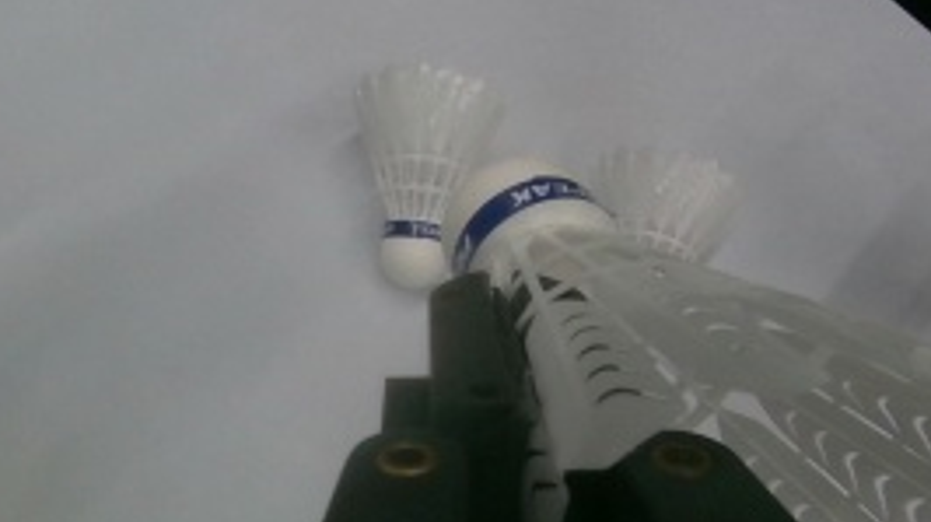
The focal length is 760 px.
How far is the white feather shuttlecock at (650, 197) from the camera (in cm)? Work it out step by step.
Physical size ≈ 5.4 cm
Edge pixels: (596, 184), (729, 217)
Size in the image = √((729 - 596)² + (217 - 184)²) = 137 px
Depth = focal length × physical size / size in the image = 760 × 5.4 / 137 = 30.0 cm
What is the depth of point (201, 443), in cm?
25.8
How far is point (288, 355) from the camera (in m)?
0.28
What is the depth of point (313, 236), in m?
0.30
